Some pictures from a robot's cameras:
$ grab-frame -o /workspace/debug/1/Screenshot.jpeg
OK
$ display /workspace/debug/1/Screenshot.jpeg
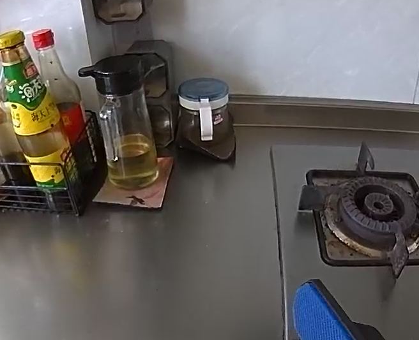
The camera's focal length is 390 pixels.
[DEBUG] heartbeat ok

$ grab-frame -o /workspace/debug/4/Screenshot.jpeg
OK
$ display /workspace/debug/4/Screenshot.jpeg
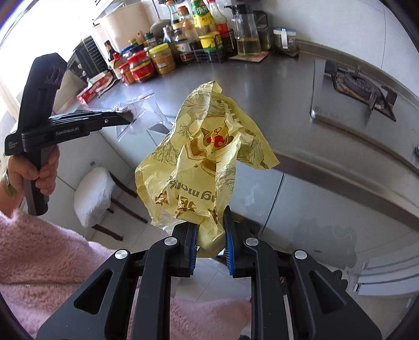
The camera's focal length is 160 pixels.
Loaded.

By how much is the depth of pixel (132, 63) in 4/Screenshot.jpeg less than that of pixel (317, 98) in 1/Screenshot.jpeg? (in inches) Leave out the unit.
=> 12.6
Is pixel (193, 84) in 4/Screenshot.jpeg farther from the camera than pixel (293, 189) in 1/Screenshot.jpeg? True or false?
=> false
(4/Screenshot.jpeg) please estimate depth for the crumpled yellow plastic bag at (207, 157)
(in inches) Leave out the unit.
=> 4.7
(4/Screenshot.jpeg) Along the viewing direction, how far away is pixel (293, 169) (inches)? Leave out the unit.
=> 8.0
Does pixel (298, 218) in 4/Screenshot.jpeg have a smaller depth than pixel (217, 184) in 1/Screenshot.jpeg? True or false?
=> true
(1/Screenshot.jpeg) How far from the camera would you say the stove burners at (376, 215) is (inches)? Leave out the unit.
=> 20.2
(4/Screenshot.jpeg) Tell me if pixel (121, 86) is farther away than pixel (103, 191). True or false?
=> false
